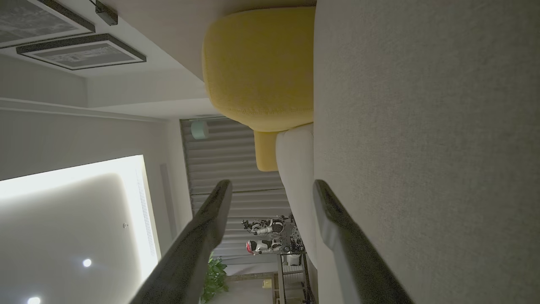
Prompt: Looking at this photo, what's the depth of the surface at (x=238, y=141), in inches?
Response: 153.5 in

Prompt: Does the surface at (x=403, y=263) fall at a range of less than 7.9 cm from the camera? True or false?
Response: False

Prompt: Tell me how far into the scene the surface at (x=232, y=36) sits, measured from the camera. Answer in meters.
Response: 0.569 m

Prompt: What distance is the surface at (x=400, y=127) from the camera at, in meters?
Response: 0.166 m

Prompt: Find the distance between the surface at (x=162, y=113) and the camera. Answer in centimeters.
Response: 280.4 cm

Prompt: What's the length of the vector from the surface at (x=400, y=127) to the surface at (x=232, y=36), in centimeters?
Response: 56.4 cm

